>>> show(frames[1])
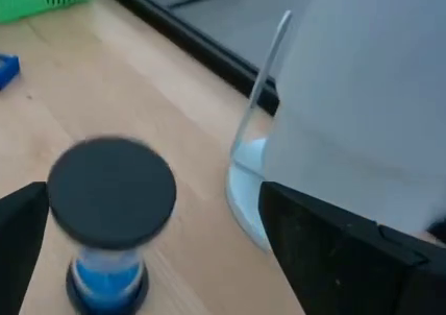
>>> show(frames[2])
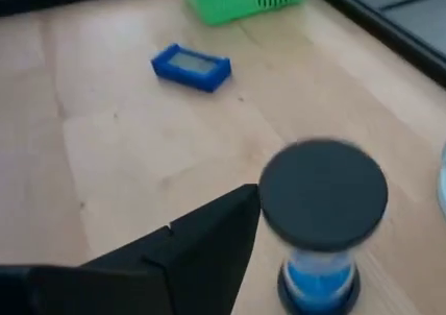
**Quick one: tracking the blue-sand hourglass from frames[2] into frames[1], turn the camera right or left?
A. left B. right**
A

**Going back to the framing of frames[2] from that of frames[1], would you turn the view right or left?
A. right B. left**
B

